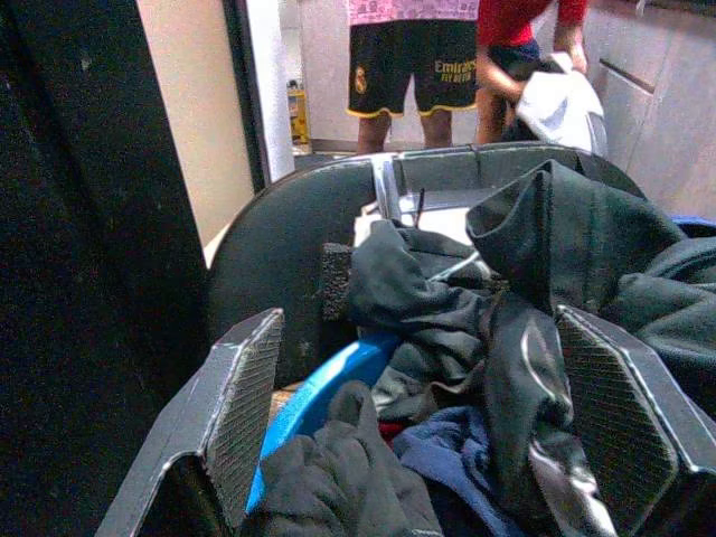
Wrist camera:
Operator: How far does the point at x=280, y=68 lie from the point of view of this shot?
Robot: Somewhere near 1.009 m.
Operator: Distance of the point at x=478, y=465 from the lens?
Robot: It's about 0.176 m away.
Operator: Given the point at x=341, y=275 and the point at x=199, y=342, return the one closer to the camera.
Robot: I'd say the point at x=341, y=275.
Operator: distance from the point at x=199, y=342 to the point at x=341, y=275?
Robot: Straight line: 0.148 m.
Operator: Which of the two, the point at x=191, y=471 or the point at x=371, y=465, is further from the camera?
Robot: The point at x=371, y=465 is farther.
